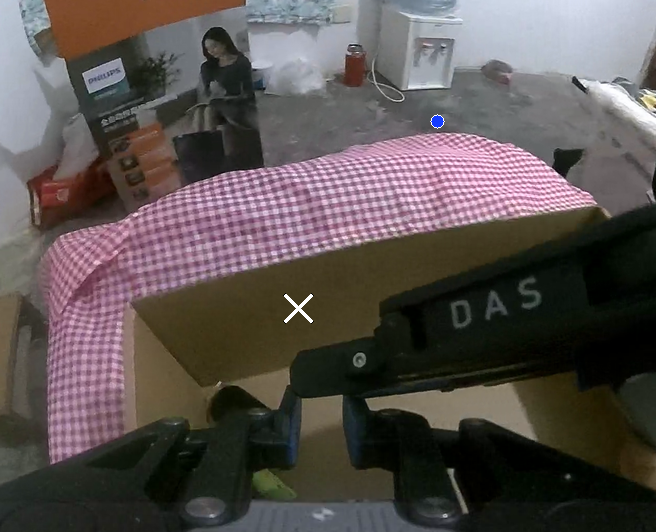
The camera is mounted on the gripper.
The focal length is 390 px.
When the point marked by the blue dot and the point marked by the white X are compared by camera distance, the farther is the point marked by the blue dot.
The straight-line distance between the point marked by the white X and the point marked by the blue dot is 142.6 centimeters.
